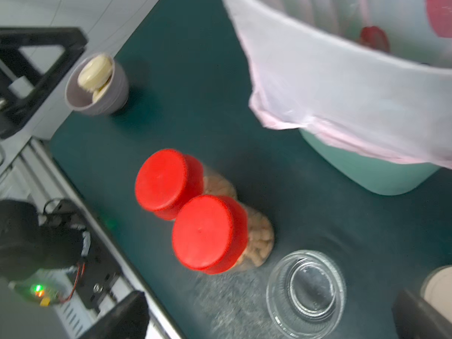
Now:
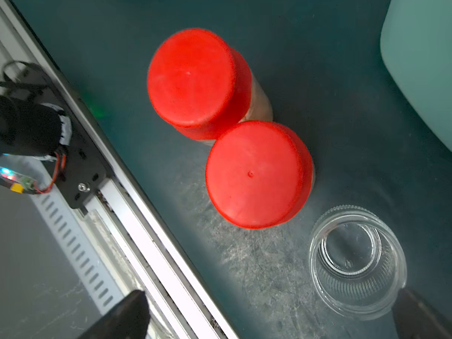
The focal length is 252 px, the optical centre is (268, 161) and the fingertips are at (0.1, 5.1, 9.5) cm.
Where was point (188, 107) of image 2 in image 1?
[159, 197]
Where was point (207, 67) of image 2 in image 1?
[170, 169]
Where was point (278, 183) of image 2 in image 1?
[217, 231]
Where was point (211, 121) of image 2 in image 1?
[174, 202]
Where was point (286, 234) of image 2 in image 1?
[261, 291]
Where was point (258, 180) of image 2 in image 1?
[204, 233]
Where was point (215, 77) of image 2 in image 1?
[175, 174]
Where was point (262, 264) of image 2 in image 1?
[245, 324]
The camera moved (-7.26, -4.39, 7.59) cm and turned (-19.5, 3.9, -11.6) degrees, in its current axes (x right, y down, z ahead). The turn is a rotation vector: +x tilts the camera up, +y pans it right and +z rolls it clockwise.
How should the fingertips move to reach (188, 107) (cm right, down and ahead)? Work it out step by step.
Match in image 1: (159, 197)
Lens distortion: small
With the camera's turn undone = (159, 197) rotated by (19.5, -3.9, 11.6) degrees = (139, 84)
Disparity in x = 139 - 188 = -49 px
Pixels from centre = 139 - 268 = -129 px
Depth = (focal length * move right - pixels from centre * move ahead) / disparity = (252 * (-7.26) - (-129) * 7.59) / (-49) = (-1829.52 - (-979.11)) / (-49) = -850.41 / (-49) = 17.4 cm
Right of the camera ~ -5.6 cm
Down from the camera ~ -3.5 cm
Offset = (right, down, depth) - fingertips = (-5.6, -3.5, 17.4) - (0.1, 5.1, 9.5) = (-5.7, -8.6, 7.9) cm
Would closing now pinch that exact spot? no
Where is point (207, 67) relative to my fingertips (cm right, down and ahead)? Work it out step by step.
Match in image 1: (170, 169)
Lens distortion: small
With the camera's turn undone = (170, 169) rotated by (19.5, -3.9, 11.6) degrees = (152, 56)
Disparity in x = 152 - 207 = -55 px
Pixels from centre = 152 - 268 = -116 px
Depth = (focal length * move right - pixels from centre * move ahead) / disparity = (252 * (-7.26) - (-116) * 7.59) / (-55) = (-1829.52 - (-880.44)) / (-55) = -949.08 / (-55) = 17.3 cm
Right of the camera ~ -4.2 cm
Down from the camera ~ -6.0 cm
Offset = (right, down, depth) - fingertips = (-4.2, -6.0, 17.3) - (0.1, 5.1, 9.5) = (-4.3, -11.1, 7.8) cm
Would closing now pinch that exact spot? no
